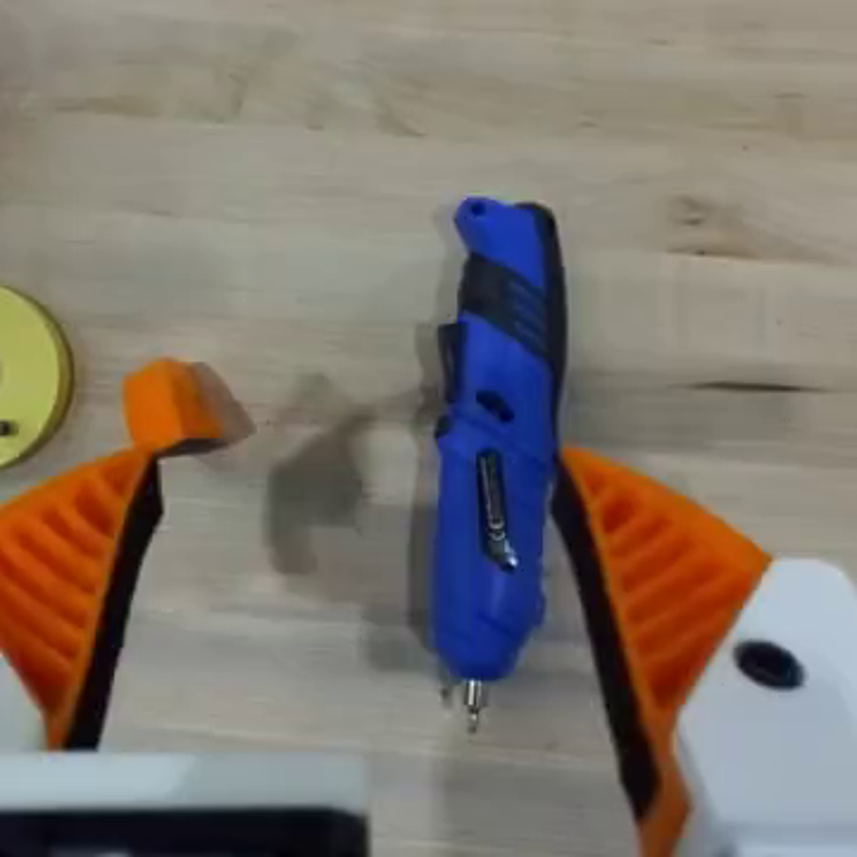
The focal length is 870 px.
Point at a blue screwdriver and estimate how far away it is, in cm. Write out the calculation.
Pixel: (505, 334)
Edges: (493, 680), (505, 206)
Span in pixels = √((505 − 493)² + (680 − 206)²) = 474 px
Real span ≈ 20.0 cm
Depth = focal length × real span ÷ span in pixels = 870 × 20.0 ÷ 474 = 36.7 cm
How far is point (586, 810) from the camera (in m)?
0.398
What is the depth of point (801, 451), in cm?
39.7
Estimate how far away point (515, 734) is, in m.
0.400
